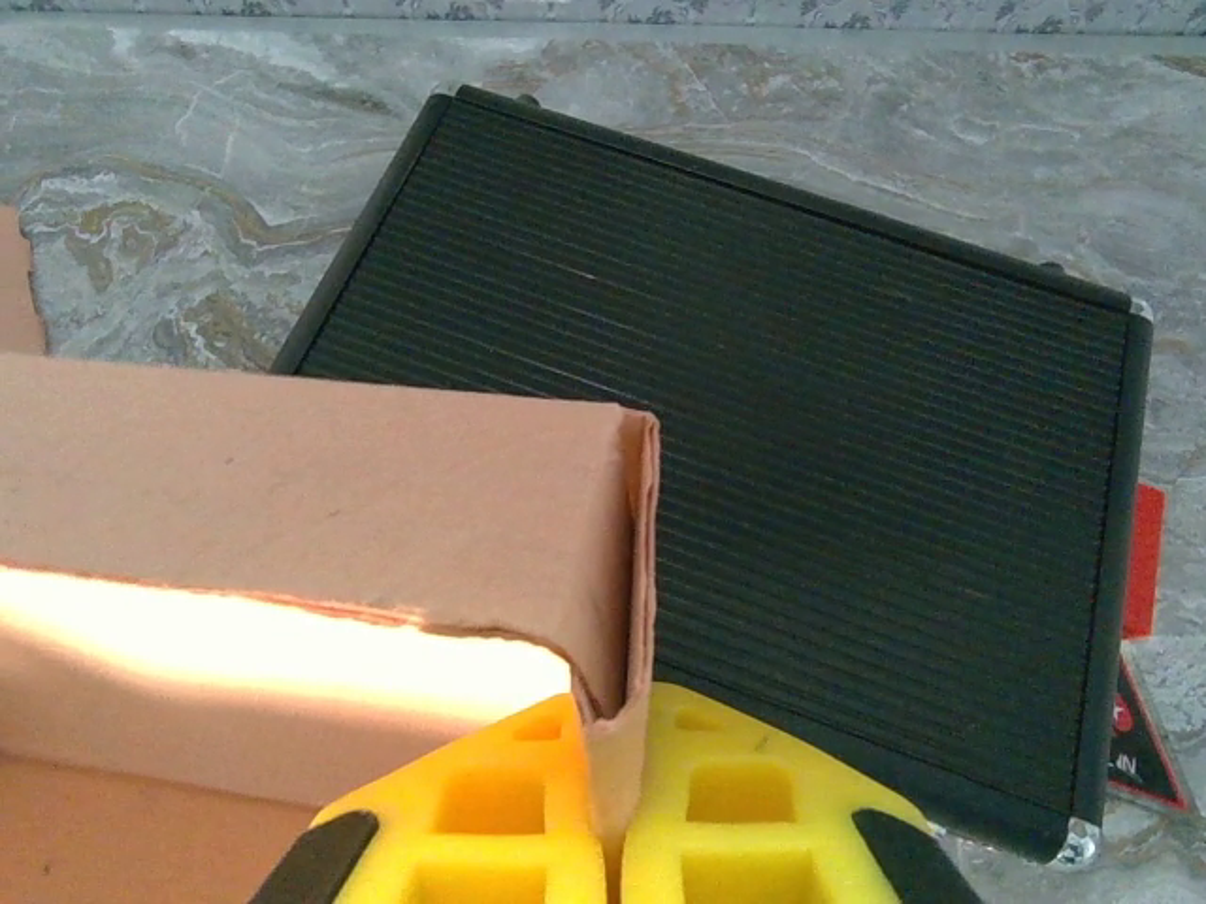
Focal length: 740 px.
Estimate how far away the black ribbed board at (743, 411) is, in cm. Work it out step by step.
Physical span ~ 29.1 cm
Opposite edges: (363, 218), (1119, 602)
Span in the image = sqrt((1119 - 363)**2 + (602 - 218)**2) = 848 px
Distance = focal length * physical span / span in the image = 740 * 29.1 / 848 = 25.4 cm
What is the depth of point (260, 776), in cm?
14.0
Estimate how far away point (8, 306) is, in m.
0.314
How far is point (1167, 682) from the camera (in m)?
0.288
